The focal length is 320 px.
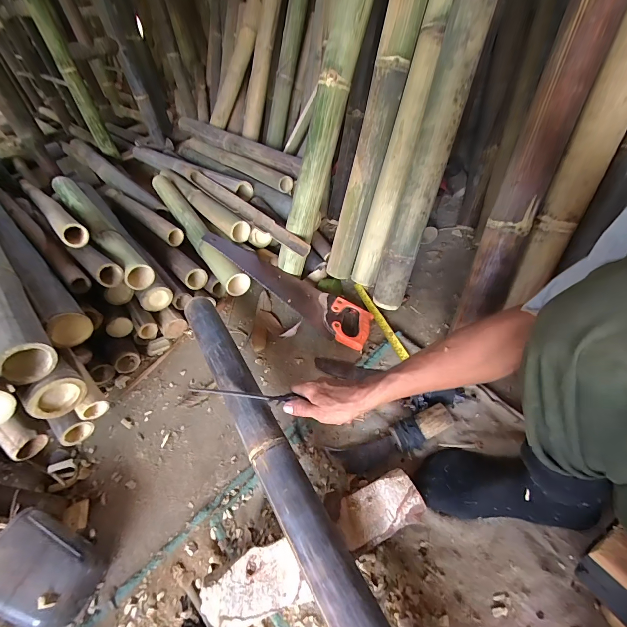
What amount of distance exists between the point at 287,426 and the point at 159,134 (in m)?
1.638

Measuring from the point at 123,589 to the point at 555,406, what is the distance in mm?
627

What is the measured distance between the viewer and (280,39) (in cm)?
118.3

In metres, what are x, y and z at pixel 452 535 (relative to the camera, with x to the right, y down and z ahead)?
(0.215, 0.343, 0.493)

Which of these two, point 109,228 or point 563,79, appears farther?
point 109,228

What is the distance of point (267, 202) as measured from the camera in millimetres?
985

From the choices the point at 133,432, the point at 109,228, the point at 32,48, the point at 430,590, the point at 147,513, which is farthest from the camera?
the point at 32,48

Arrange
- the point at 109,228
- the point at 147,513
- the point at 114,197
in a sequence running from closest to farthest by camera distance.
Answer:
the point at 147,513 < the point at 109,228 < the point at 114,197

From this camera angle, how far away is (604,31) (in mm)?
430

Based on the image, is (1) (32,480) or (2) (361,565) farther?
(1) (32,480)

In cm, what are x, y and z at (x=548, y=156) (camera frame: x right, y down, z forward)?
(36.7, -24.6, 50.0)

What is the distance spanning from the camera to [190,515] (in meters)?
0.543

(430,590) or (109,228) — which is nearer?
(430,590)

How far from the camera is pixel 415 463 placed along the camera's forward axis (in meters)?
0.559

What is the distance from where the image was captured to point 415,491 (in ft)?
1.588

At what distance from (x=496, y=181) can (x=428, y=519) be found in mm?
884

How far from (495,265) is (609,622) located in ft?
1.665

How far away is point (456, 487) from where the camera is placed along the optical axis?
0.507m

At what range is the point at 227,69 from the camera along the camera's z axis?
5.146 ft

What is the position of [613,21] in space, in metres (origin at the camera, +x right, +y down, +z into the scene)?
(0.399, -0.389, 0.425)

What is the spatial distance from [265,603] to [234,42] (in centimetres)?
201.9

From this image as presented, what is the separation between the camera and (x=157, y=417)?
2.194 ft

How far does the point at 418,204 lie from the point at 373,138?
0.586 ft
